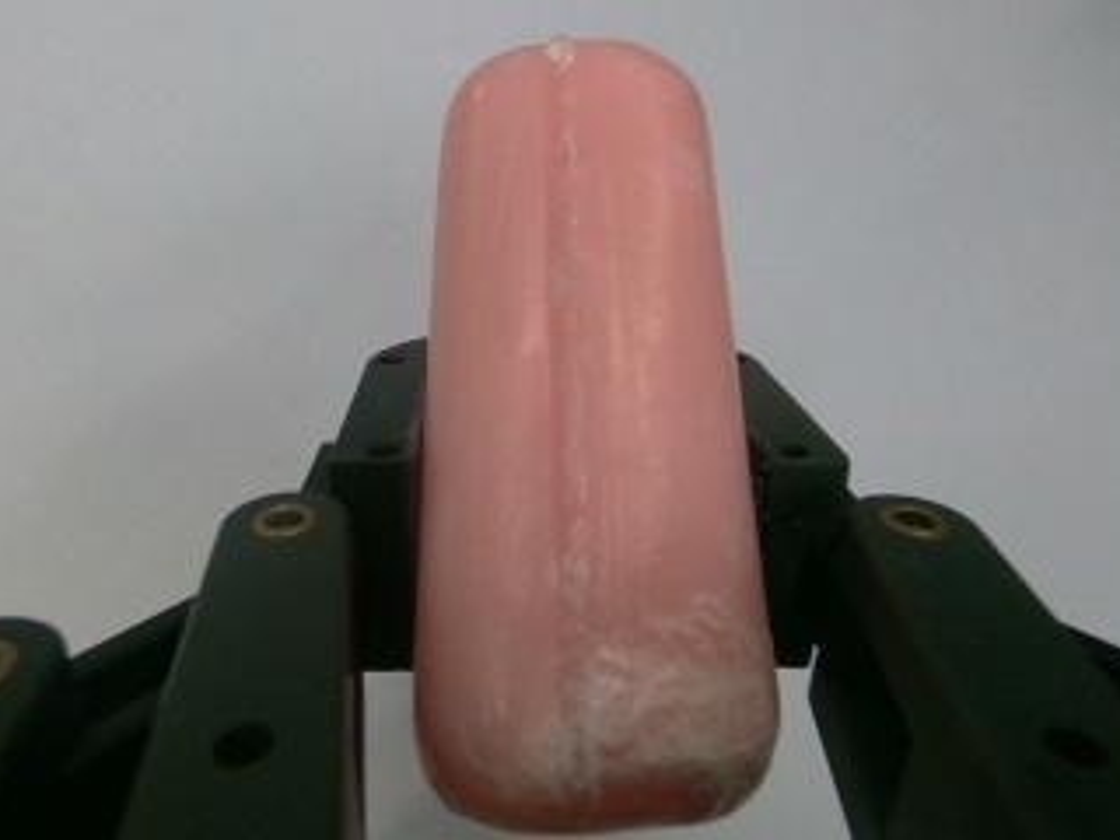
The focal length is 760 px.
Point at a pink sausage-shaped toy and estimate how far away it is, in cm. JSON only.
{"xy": [596, 673], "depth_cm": 6.8}
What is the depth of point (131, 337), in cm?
18.9
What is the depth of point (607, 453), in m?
0.076
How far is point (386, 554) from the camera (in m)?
0.082
